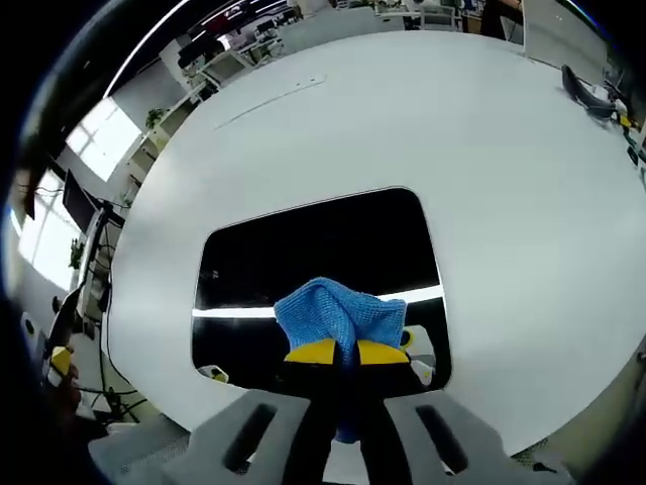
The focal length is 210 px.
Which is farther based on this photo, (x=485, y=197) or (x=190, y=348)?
(x=190, y=348)

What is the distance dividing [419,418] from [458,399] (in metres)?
0.082

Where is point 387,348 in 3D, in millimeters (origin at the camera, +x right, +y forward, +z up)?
(26, 95, -51)

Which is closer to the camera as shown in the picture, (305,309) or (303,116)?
(305,309)

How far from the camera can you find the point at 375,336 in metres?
0.107

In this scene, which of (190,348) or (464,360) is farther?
(190,348)

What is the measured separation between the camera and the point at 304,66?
44.8cm

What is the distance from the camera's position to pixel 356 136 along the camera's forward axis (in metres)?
0.217

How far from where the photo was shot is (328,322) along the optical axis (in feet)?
0.344

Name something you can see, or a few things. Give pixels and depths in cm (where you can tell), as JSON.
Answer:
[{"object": "broad white round worktop", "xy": [525, 181]}, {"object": "soft blue microfibre cleaning cloth", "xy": [341, 316], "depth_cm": 10.3}]

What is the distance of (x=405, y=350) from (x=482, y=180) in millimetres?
156

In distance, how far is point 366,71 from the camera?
31.2 cm

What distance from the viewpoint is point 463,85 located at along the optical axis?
0.222 metres

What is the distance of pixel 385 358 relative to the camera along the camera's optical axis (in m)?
0.087

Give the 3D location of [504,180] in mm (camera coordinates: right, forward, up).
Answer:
(157, 143, 61)

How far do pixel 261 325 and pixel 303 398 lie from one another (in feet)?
0.331

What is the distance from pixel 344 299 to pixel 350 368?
36 mm

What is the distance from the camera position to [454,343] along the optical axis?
4.30 inches
